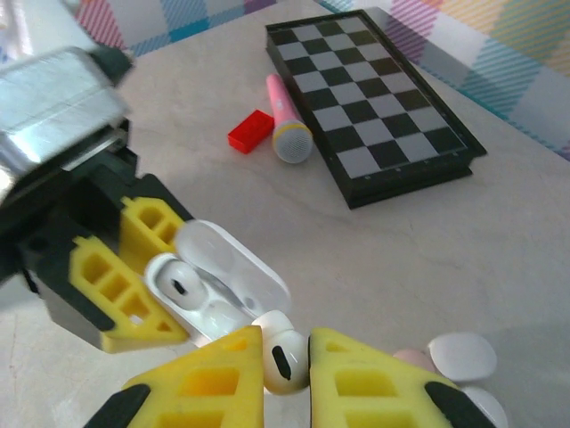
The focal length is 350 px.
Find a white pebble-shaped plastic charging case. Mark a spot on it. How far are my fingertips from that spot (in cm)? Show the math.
Where the fingertips would meet: at (286, 347), depth ≈ 9.3 cm
White pebble-shaped plastic charging case: at (205, 245), depth ≈ 15.3 cm
Forward = object depth - fingertip depth = 15.3 - 9.3 = 6.0 cm
Right of the fingertips ≈ -3.5 cm
Down from the fingertips ≈ -2.2 cm
Total distance = √(forward² + right² + down²) = √(6.0² + (-3.5)² + (-2.2)²) = 7.3 cm
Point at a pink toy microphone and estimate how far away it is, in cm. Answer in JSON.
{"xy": [291, 134], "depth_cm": 43.6}
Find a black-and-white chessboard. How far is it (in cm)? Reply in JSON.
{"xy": [390, 140], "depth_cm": 43.9}
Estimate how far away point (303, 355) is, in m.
0.086
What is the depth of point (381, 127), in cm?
45.1
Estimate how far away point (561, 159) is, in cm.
48.1
